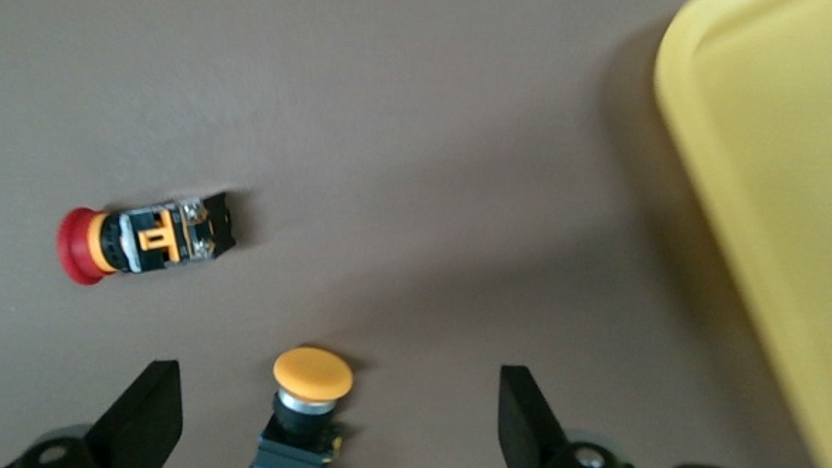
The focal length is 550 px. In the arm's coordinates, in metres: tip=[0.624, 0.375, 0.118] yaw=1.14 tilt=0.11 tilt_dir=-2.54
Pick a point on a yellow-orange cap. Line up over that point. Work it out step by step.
Yellow-orange cap: pixel (313, 375)
Where the gripper would land: (380, 279)
Error right in the picture ≈ -0.031 m
Error up in the picture ≈ -0.042 m
Picture right, in the arm's axes = (cos(yaw), sin(yaw)) = (cos(1.14), sin(1.14)) = (0.418, 0.909)
Picture up, in the arm's axes = (-sin(yaw), cos(yaw)) = (-0.909, 0.418)
Move = error right · picture right + error up · picture up = -0.031 · (0.418, 0.909) + (-0.042) · (-0.909, 0.418) = (0.025, -0.046) m
Goal = tip + move = (0.624, 0.375) + (0.025, -0.046) = (0.649, 0.329) m
Distance to move = √(0.025² + (-0.046)²) = 0.052 m
Lined up to begin with (within 0.02 m)? 0.052 ≥ 0.02, so no
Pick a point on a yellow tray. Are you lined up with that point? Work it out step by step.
Yellow tray: pixel (744, 54)
Where the gripper would land: (380, 279)
Error right in the picture ≈ 0.175 m
Error up in the picture ≈ 0.111 m
Picture right, in the arm's axes = (cos(yaw), sin(yaw)) = (cos(1.14), sin(1.14)) = (0.418, 0.909)
Picture up, in the arm's axes = (-sin(yaw), cos(yaw)) = (-0.909, 0.418)
Move = error right · picture right + error up · picture up = 0.175 · (0.418, 0.909) + 0.111 · (-0.909, 0.418) = (-0.028, 0.205) m
Goal = tip + move = (0.624, 0.375) + (-0.028, 0.205) = (0.596, 0.580) m
Distance to move = √((-0.028)² + 0.205²) = 0.207 m
Lined up (within 0.02 m)? 0.207 ≥ 0.02, so no
